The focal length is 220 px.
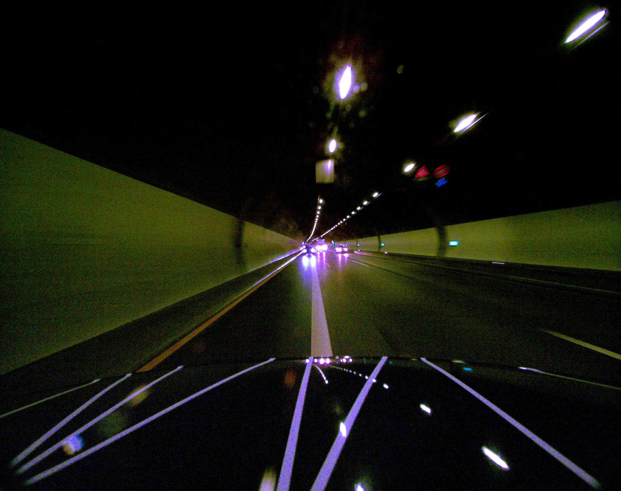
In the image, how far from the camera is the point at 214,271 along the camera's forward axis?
8.44 m

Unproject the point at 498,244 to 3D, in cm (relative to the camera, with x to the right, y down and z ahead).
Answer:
(1291, -21, 1509)

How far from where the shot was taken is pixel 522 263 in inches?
508

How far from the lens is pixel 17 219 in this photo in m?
2.96

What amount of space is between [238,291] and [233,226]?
4087mm

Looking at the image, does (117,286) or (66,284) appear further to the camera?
(117,286)

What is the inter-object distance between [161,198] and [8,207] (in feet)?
9.21

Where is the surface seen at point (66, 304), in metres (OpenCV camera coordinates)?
(-3.86, 0.89, 3.43)

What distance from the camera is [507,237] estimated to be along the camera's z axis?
14424 millimetres

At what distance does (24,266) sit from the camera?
3.00m

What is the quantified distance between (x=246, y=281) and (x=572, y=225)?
16.1m

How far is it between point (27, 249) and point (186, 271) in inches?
146

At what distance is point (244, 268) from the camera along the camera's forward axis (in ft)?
39.0

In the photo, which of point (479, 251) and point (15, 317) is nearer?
point (15, 317)

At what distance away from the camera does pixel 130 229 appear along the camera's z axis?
4766mm

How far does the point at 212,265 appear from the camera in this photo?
8.39m

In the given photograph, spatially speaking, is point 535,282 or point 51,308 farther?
point 535,282

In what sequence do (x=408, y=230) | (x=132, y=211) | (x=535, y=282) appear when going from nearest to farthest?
(x=132, y=211)
(x=535, y=282)
(x=408, y=230)

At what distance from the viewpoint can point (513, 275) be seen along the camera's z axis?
803 centimetres

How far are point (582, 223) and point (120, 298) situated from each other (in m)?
17.9

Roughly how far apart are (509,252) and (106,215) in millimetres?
19510

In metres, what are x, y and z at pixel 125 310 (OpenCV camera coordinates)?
(-3.72, 1.24, 4.36)

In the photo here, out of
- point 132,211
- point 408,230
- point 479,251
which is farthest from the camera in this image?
point 408,230
